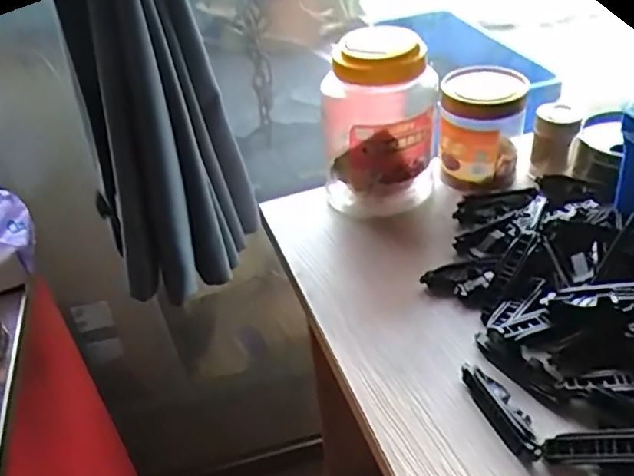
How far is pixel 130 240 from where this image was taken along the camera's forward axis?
64.9 centimetres

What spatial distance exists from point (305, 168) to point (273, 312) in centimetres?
42.0

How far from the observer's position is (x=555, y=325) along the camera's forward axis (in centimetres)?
44.0

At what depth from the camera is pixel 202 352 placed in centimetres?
149.3

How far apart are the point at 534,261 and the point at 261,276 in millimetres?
940

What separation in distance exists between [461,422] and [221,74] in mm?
849

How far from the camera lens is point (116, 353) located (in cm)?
122.2

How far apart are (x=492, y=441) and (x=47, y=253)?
0.795m

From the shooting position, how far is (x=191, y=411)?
4.443ft

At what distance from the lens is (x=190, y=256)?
2.273 feet

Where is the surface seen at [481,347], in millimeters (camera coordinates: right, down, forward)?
(128, 85, 469)

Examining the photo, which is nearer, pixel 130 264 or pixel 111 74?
pixel 111 74

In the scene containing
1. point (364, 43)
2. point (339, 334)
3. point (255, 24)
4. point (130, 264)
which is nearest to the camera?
point (339, 334)

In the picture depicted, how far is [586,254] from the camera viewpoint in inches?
19.14

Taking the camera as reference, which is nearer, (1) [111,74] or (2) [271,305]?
(1) [111,74]

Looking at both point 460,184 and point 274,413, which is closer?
point 460,184

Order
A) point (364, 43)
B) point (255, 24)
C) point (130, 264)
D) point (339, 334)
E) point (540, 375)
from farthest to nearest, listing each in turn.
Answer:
point (255, 24), point (130, 264), point (364, 43), point (339, 334), point (540, 375)

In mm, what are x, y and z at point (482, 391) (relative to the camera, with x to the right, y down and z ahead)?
(117, 108, 425)

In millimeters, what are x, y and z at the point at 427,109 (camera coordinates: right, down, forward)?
(108, -125, 586)

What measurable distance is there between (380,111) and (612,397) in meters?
0.350

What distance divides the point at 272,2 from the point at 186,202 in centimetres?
45.6

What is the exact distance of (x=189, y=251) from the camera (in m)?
0.696

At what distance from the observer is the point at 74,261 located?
101.9cm
